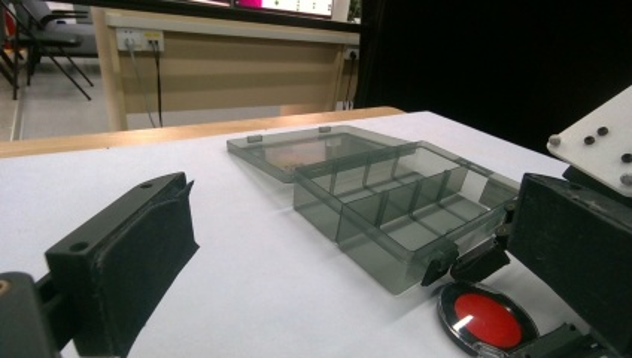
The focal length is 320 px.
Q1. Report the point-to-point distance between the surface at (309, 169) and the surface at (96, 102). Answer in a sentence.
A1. I'd say 2.86 meters.

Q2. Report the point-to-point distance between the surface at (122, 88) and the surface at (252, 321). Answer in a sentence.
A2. I'd say 1.48 meters.

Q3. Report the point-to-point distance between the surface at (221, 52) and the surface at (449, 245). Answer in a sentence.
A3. I'd say 1.50 meters.

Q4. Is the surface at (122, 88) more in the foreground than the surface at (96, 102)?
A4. yes

